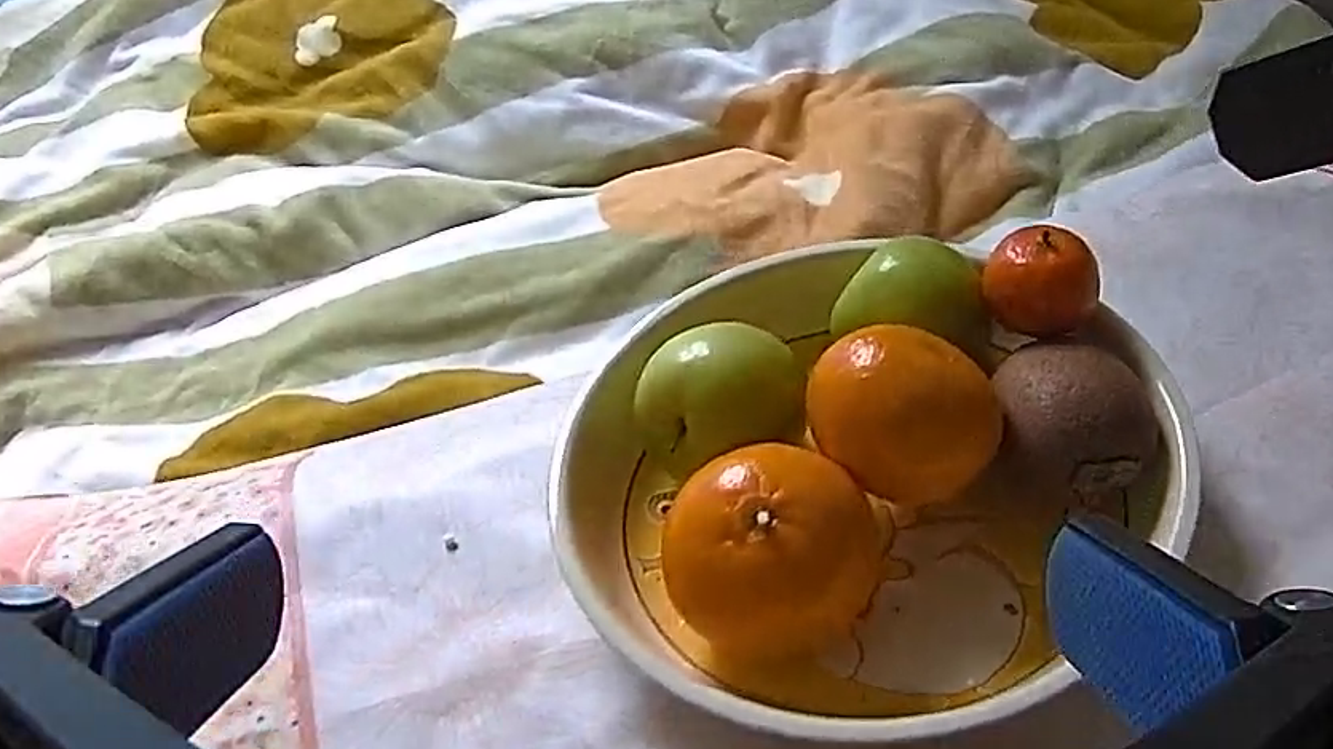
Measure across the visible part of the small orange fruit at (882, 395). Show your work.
Physical span: about 5.9 cm
Edges: (827, 350), (979, 473)
Span in pixels = sqrt((979 - 827)^2 + (473 - 350)^2) = 196 px
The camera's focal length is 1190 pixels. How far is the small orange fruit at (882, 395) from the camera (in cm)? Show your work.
Distance from the camera = focal length * physical span / span in pixels = 1190 * 5.9 / 196 = 35.8 cm
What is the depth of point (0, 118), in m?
1.064
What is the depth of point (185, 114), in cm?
99.0
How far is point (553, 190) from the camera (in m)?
0.857
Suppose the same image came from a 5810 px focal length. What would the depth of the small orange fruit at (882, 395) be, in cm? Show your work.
Distance from the camera = focal length * physical span / span in pixels = 5810 * 5.9 / 196 = 174.9 cm
